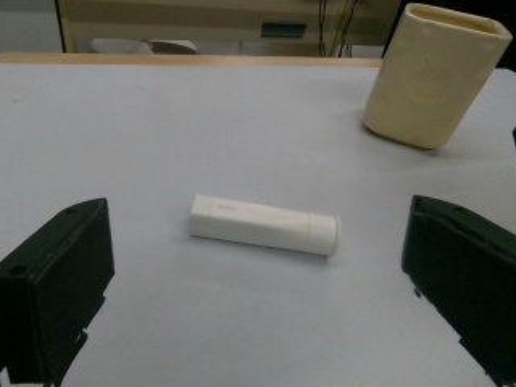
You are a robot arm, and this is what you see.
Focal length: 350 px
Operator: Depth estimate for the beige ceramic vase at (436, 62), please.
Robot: 11.3 in
